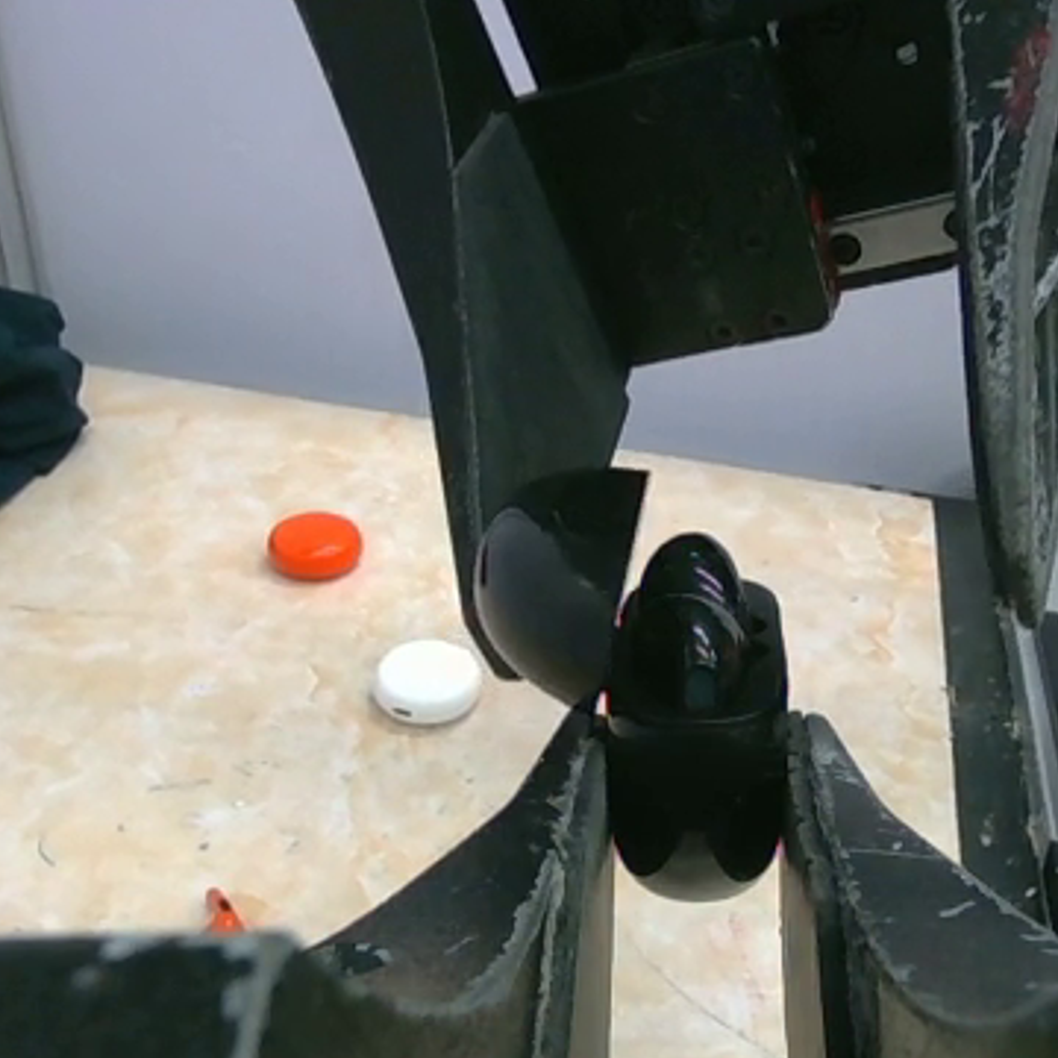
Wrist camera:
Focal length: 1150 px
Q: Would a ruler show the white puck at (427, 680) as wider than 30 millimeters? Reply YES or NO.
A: YES
